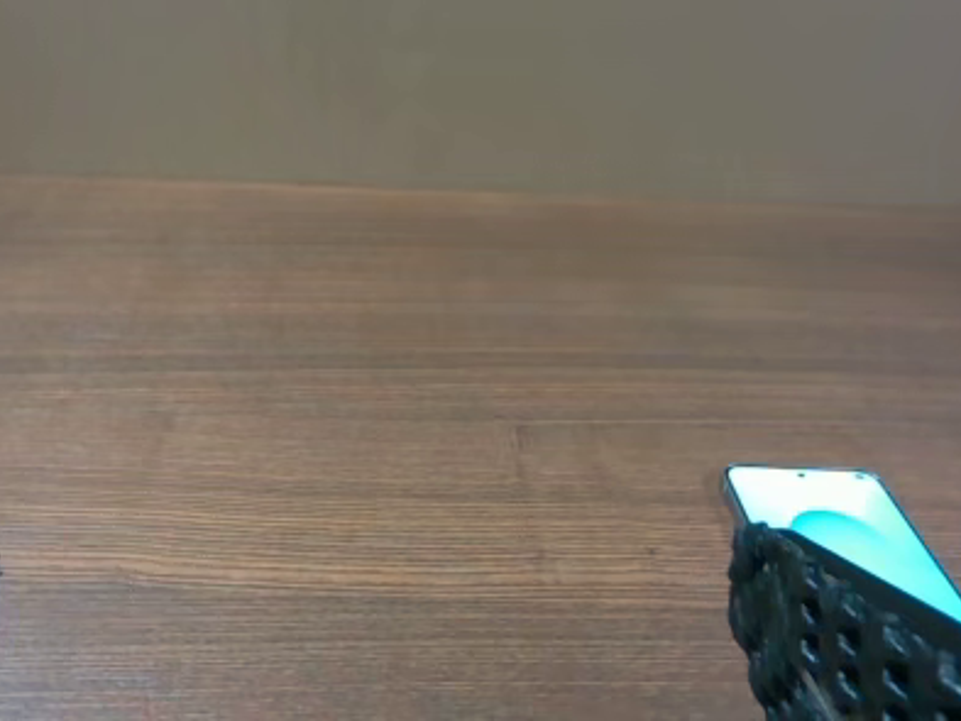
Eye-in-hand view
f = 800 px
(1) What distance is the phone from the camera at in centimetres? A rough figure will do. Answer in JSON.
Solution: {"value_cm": 34}
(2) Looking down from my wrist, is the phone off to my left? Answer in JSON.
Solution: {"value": false}
